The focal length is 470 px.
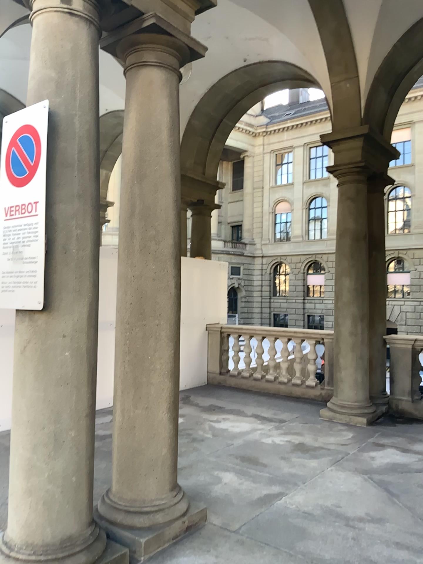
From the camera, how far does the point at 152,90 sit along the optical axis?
2918 millimetres

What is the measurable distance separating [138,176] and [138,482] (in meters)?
1.87

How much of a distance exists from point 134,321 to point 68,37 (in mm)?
1604

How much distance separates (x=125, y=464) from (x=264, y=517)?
971 millimetres

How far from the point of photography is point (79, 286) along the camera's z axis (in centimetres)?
237

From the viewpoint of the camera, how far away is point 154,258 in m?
2.85

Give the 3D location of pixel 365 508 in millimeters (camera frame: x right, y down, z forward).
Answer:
(1058, 1589, 3191)

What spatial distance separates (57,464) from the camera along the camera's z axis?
2287 millimetres

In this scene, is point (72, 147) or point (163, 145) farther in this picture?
point (163, 145)

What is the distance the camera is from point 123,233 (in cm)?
298

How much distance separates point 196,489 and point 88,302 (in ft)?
6.02

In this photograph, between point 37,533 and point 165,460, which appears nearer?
point 37,533

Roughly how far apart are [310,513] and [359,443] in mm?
1706

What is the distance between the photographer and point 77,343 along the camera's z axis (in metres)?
2.35

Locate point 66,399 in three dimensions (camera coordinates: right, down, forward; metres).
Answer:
(-0.72, 0.61, 2.32)

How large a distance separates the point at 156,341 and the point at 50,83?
5.01ft

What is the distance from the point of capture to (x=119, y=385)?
114 inches

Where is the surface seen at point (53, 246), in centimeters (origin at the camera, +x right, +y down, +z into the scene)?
(-78, -14, 233)

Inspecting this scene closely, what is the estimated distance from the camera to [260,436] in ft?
15.5

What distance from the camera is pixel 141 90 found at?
2930mm

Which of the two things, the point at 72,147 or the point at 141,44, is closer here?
the point at 72,147
